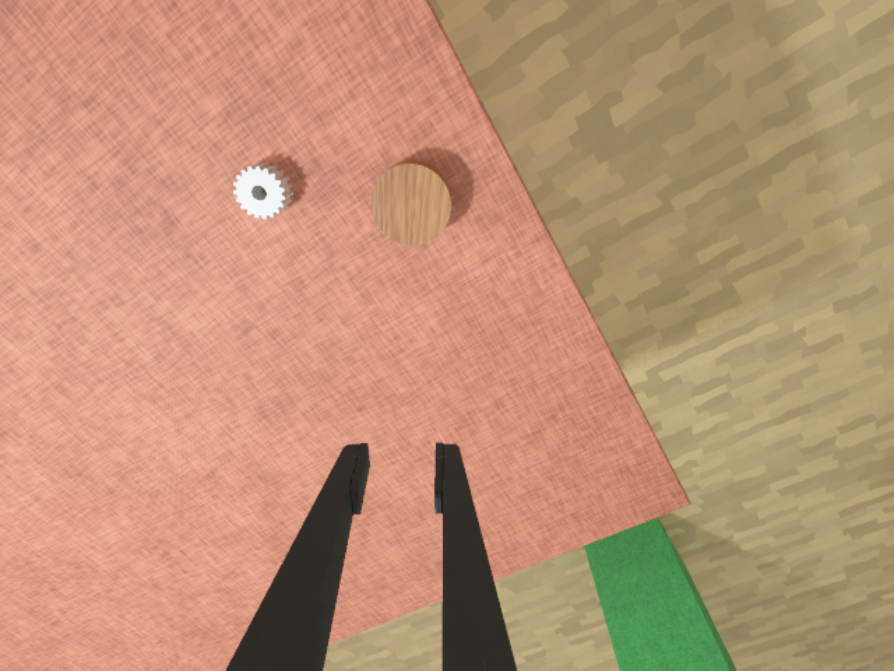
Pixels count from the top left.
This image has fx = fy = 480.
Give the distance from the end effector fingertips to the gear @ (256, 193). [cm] 30.5cm
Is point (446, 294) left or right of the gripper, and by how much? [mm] right by 11mm
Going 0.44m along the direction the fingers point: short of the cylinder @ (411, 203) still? no
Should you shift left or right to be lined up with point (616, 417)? right
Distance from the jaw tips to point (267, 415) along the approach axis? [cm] 28.4cm
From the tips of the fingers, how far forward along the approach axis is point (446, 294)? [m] 0.284m
